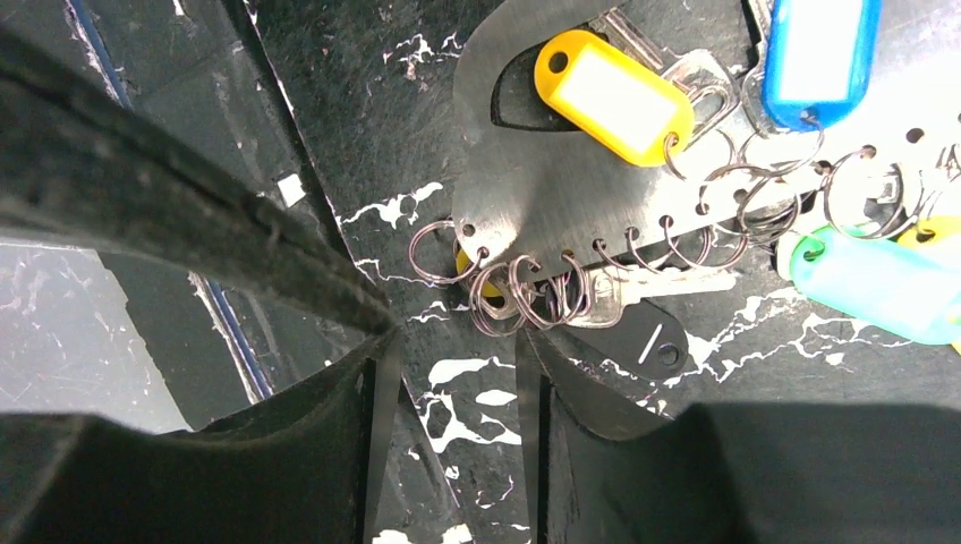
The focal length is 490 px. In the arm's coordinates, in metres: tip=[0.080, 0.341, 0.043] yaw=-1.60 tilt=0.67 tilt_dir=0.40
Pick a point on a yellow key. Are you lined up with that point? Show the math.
Yellow key: at (938, 246)
Going straight down, the gripper lands at: (479, 309)
Offset right in the picture ≈ 0.127 m
Offset up in the picture ≈ 0.030 m
Picture right, in the arm's axes = (cos(yaw), sin(yaw)) = (cos(-1.60), sin(-1.60)) = (-0.029, -1.000)
Picture up, in the arm's axes = (-sin(yaw), cos(yaw)) = (1.000, -0.029)
Move = offset right × picture right + offset up × picture up = 0.127 × (-0.029, -1.000) + 0.030 × (1.000, -0.029) = (0.026, -0.128) m
Goal = tip + move = (0.080, 0.341) + (0.026, -0.128) = (0.106, 0.213) m
Distance to move = √(0.026² + (-0.128)²) = 0.131 m
Lined up (within 0.02 m)? 0.131 ≥ 0.02, so no
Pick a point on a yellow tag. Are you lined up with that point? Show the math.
Yellow tag: at (626, 107)
Going straight down, the gripper lands at: (479, 309)
Offset right in the picture ≈ 0.044 m
Offset up in the picture ≈ 0.065 m
Picture right, in the arm's axes = (cos(yaw), sin(yaw)) = (cos(-1.60), sin(-1.60)) = (-0.029, -1.000)
Picture up, in the arm's axes = (-sin(yaw), cos(yaw)) = (1.000, -0.029)
Move = offset right × picture right + offset up × picture up = 0.044 × (-0.029, -1.000) + 0.065 × (1.000, -0.029) = (0.064, -0.046) m
Goal = tip + move = (0.080, 0.341) + (0.064, -0.046) = (0.144, 0.295) m
Distance to move = √(0.064² + (-0.046)²) = 0.079 m
Lined up (within 0.02 m)? 0.079 ≥ 0.02, so no
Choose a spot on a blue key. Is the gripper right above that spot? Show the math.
Blue key: at (822, 28)
Going straight down, the gripper lands at: (479, 309)
Offset right in the picture ≈ 0.088 m
Offset up in the picture ≈ 0.083 m
Picture right, in the arm's axes = (cos(yaw), sin(yaw)) = (cos(-1.60), sin(-1.60)) = (-0.029, -1.000)
Picture up, in the arm's axes = (-sin(yaw), cos(yaw)) = (1.000, -0.029)
Move = offset right × picture right + offset up × picture up = 0.088 × (-0.029, -1.000) + 0.083 × (1.000, -0.029) = (0.080, -0.090) m
Goal = tip + move = (0.080, 0.341) + (0.080, -0.090) = (0.160, 0.251) m
Distance to move = √(0.080² + (-0.090)²) = 0.120 m
Lined up (within 0.02 m)? 0.120 ≥ 0.02, so no
